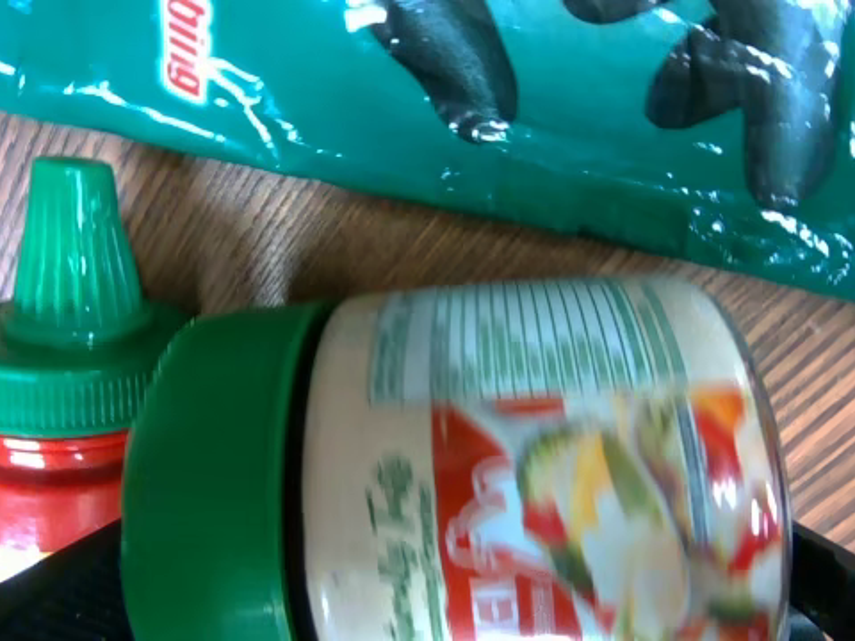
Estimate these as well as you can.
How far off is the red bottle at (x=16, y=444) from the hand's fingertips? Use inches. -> 3.0
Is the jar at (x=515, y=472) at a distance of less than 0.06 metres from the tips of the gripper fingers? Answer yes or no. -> yes
